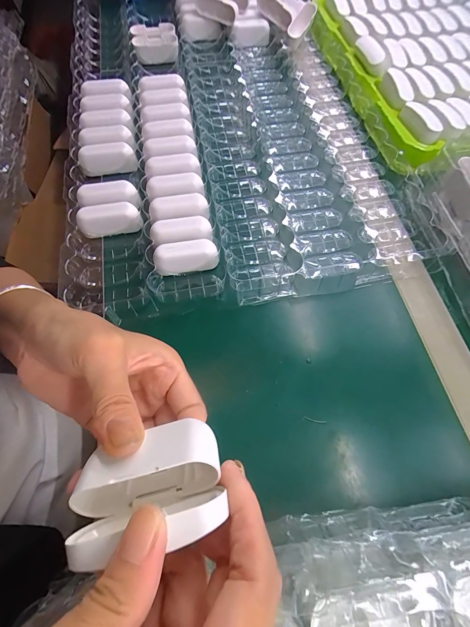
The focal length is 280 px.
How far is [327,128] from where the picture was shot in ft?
1.32

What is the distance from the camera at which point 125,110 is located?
0.36m

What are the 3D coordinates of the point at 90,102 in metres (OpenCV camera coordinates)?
(-0.184, -0.269, 0.363)

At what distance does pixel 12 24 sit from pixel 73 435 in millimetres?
1273

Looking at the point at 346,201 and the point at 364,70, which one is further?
the point at 364,70

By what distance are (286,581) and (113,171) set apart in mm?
410

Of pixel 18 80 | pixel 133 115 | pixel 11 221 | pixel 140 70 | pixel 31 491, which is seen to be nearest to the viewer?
pixel 31 491

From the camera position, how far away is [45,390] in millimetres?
177

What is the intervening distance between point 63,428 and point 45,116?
123.4 cm

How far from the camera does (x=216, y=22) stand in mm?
445

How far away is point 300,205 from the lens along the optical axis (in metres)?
0.34

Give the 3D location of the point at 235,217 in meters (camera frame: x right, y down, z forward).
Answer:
(0.001, -0.110, 0.328)

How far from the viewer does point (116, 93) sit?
14.50 inches

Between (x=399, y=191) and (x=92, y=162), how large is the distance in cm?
36.6

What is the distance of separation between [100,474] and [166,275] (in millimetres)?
202

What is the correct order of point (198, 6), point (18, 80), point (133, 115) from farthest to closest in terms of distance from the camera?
point (18, 80)
point (198, 6)
point (133, 115)

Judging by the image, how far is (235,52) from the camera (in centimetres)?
43.8

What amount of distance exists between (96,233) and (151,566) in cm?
29.0

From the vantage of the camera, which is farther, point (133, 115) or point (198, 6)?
point (198, 6)

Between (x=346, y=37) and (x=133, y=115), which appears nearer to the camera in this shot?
(x=133, y=115)

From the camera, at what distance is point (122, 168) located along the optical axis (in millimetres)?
338

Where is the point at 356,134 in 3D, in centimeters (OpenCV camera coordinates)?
(16.3, -23.8, 38.1)

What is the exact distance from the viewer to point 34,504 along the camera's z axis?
0.25 meters
